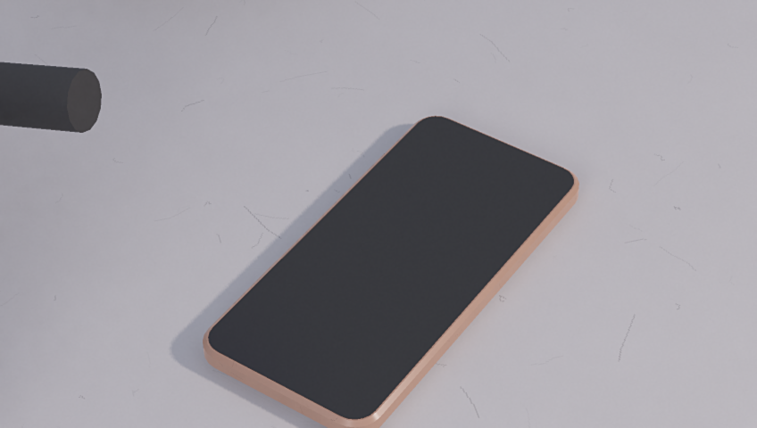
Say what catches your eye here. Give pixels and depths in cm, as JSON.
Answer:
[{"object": "phone", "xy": [391, 274], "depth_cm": 64.9}]

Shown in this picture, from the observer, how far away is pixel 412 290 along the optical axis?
0.643 m

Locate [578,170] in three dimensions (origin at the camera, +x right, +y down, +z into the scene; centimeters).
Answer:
(7.6, -1.6, 69.8)

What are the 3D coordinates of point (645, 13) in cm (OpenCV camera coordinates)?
(11.1, -8.3, 76.7)

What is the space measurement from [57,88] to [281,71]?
139 millimetres

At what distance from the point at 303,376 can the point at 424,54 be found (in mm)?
184

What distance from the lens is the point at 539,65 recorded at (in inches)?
29.27

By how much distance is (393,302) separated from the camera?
639 millimetres

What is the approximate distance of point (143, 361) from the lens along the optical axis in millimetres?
632

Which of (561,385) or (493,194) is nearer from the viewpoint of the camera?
(561,385)

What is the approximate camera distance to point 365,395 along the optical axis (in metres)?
0.609

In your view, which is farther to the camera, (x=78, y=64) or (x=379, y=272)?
(x=78, y=64)

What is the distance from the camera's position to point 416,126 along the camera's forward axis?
70.5 cm

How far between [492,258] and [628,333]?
0.055 metres

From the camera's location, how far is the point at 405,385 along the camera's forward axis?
61.4 centimetres

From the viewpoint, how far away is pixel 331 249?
658 millimetres

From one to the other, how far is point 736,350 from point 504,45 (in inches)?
7.14

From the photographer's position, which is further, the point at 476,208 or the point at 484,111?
the point at 484,111
